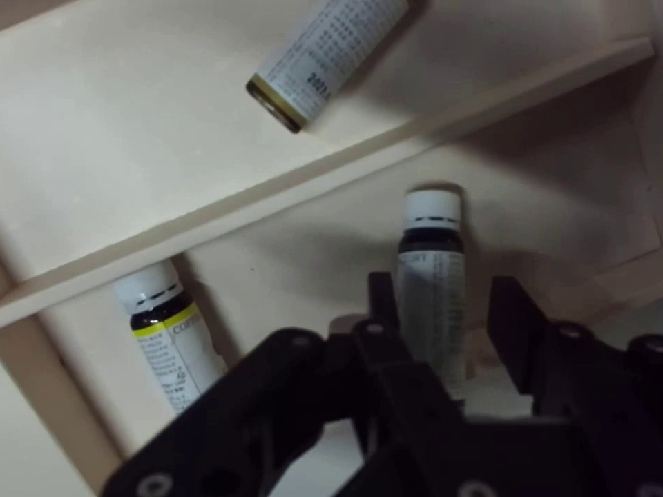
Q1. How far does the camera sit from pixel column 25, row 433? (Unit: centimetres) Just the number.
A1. 18.6

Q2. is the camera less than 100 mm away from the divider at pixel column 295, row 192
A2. No.

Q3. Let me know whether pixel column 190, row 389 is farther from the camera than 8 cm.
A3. Yes.

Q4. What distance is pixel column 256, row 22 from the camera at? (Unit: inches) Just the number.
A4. 7.0

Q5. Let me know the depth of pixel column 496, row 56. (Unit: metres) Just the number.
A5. 0.182

